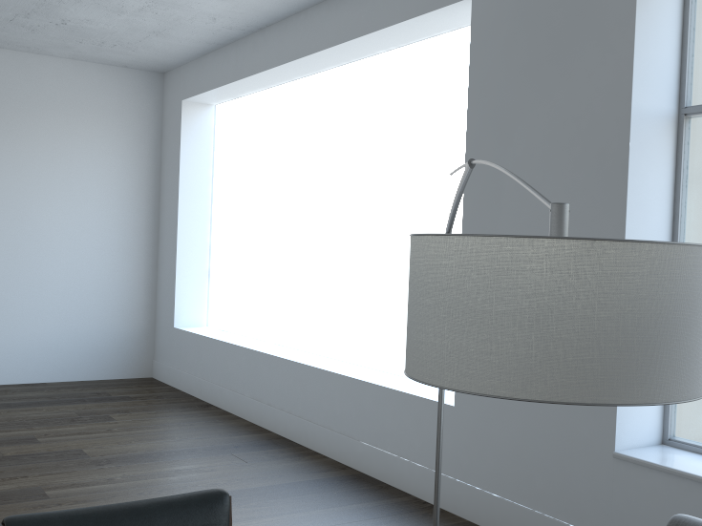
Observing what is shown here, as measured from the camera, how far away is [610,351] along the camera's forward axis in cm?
101

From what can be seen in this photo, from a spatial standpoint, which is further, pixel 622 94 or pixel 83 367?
pixel 83 367

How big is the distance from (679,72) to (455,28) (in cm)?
182

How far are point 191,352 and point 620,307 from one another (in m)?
7.48

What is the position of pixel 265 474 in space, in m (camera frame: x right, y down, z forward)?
(-0.53, 1.34, 5.38)

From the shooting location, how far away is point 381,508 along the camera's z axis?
4.74 m

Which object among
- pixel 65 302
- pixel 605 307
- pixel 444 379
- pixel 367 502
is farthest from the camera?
pixel 65 302

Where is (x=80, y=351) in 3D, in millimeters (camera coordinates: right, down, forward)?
(-2737, 903, 8757)

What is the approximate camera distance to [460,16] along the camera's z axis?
5.07 meters

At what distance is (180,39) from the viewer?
754cm

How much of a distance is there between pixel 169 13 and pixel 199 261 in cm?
281

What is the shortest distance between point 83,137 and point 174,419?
330cm

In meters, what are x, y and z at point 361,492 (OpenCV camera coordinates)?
(0.06, 1.37, 5.05)

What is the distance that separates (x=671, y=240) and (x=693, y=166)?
37.8ft

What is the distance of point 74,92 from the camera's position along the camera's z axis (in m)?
8.64

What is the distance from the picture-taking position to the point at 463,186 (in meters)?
2.62

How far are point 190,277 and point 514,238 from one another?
790 cm

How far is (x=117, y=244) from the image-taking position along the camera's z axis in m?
8.90

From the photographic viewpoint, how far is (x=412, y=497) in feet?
16.3

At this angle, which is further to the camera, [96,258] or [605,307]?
[96,258]

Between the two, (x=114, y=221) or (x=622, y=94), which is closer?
(x=622, y=94)

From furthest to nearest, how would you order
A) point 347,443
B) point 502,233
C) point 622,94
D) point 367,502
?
1. point 347,443
2. point 367,502
3. point 502,233
4. point 622,94

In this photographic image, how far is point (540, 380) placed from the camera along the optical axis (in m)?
1.02
